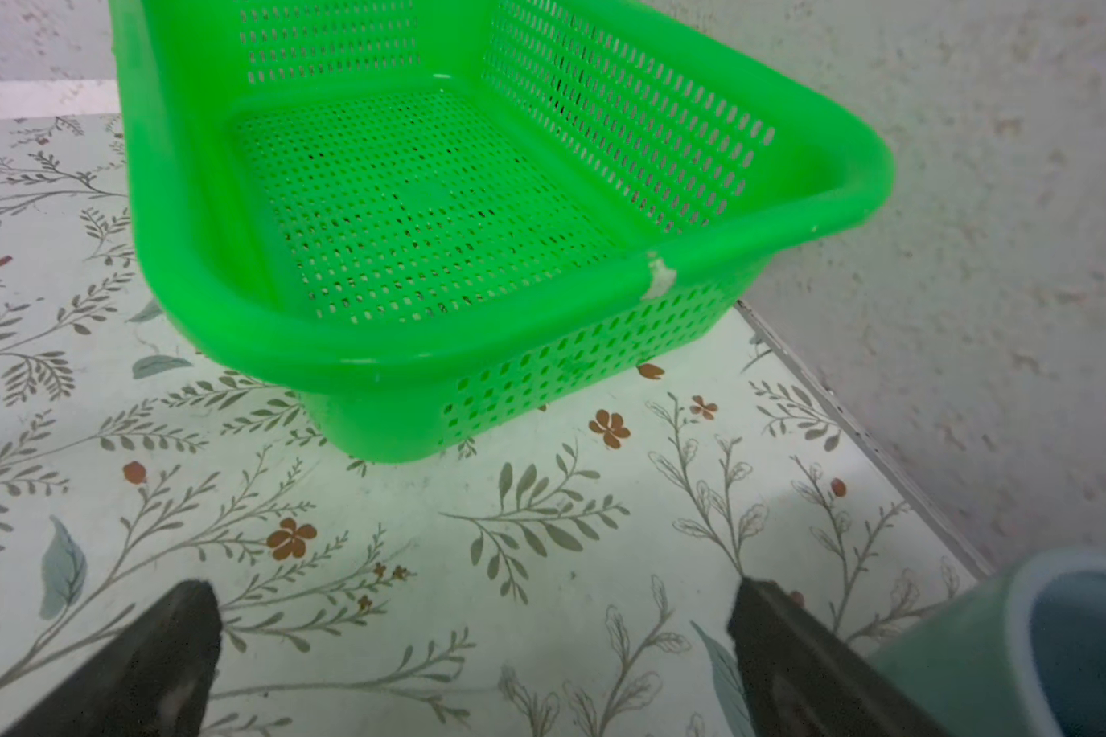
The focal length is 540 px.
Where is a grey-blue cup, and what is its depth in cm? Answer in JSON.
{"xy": [940, 669], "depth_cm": 12.2}
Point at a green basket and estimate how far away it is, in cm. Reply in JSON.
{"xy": [799, 223], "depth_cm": 16.1}
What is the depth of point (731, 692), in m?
0.160
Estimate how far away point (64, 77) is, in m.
0.392
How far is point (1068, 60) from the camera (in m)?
0.195
